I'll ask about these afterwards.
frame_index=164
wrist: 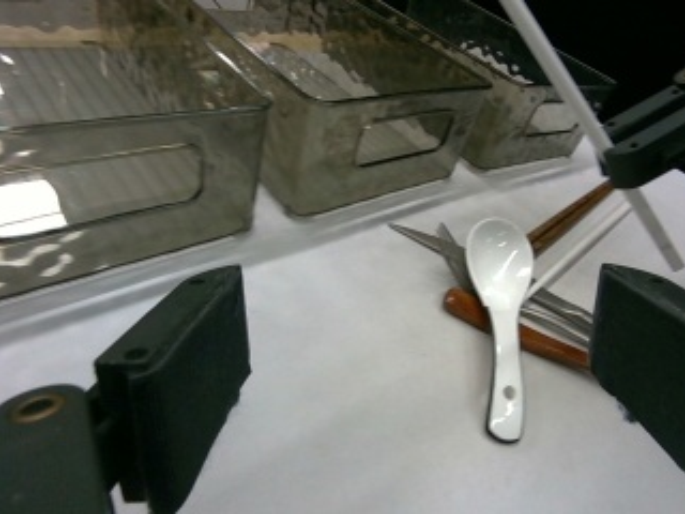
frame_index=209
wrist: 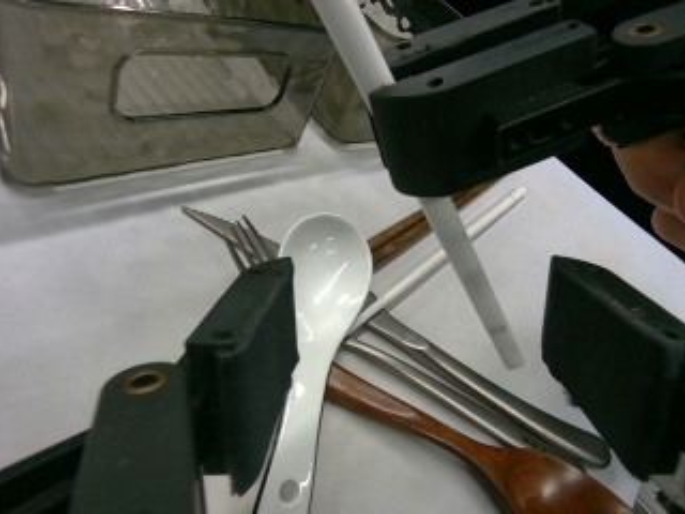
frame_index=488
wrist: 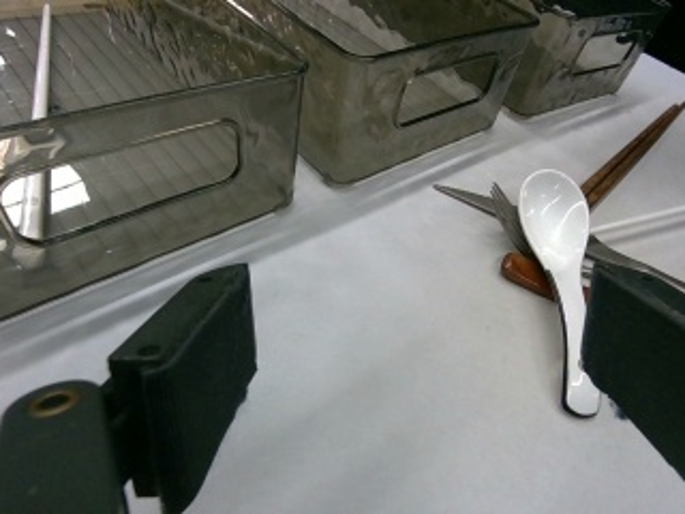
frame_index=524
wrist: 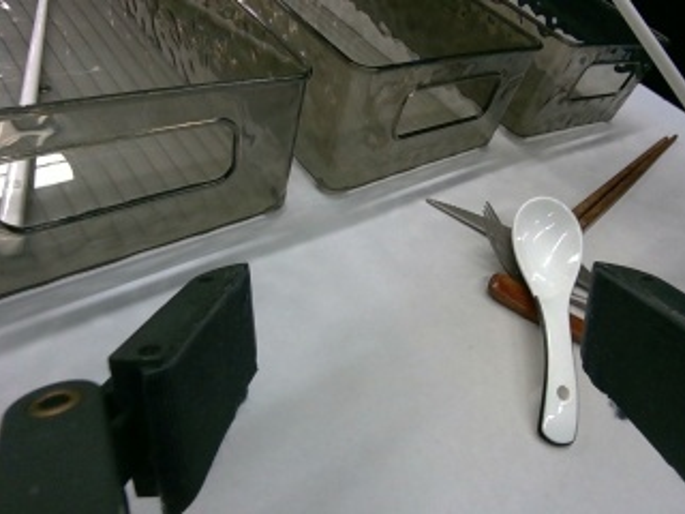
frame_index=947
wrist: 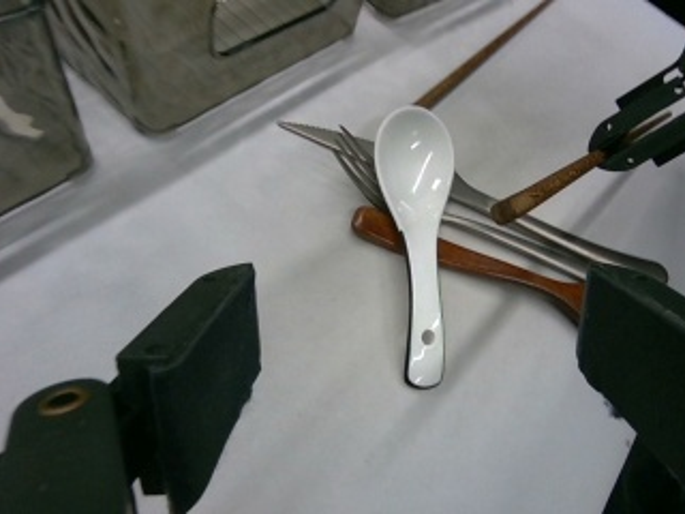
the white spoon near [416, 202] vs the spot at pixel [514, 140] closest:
white spoon near [416, 202]
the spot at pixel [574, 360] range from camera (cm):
21.6
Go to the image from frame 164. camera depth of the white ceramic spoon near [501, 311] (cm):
23.8
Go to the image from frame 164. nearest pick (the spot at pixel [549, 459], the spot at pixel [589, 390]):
spot at pixel [549, 459]
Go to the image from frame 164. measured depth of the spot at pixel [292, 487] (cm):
16.9
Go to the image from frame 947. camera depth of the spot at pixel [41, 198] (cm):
19.6
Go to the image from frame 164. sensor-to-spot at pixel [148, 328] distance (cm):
7.4
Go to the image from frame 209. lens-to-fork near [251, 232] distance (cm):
22.4
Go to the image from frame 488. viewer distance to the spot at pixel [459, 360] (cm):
19.7
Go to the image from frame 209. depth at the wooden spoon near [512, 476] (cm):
17.4
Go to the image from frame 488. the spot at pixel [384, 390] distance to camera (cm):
18.4
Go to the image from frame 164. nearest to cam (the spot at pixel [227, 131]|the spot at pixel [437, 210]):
spot at pixel [227, 131]
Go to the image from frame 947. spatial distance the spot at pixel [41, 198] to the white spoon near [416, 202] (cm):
15.7
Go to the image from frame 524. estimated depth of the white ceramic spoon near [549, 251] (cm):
24.2
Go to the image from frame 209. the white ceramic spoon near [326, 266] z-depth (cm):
20.2
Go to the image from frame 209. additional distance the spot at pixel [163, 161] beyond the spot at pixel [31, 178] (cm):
3.5
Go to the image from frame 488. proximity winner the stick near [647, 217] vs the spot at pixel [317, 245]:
spot at pixel [317, 245]
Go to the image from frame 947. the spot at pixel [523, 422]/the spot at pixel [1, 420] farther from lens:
spot at pixel [523, 422]
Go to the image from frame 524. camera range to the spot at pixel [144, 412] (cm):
6.7
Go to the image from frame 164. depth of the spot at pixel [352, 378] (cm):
20.8
